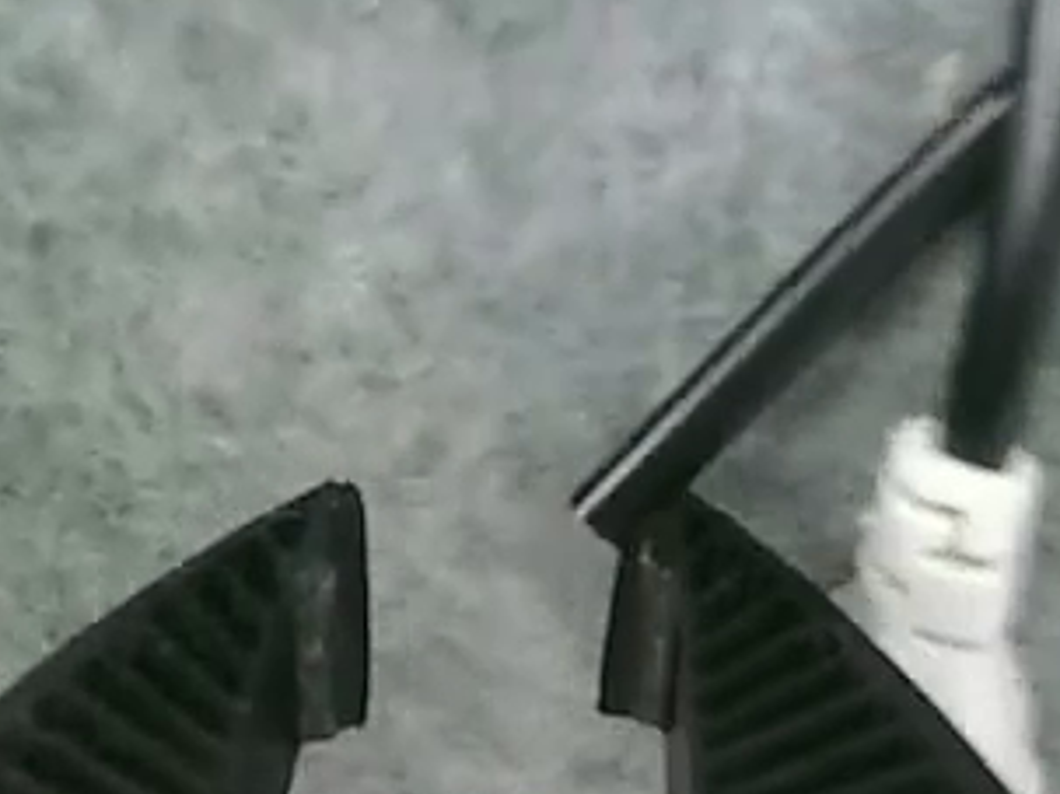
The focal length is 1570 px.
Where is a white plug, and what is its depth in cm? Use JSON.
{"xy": [946, 547], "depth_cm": 11.0}
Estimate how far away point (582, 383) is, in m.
0.12
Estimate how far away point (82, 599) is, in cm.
16.1
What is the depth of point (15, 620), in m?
0.17
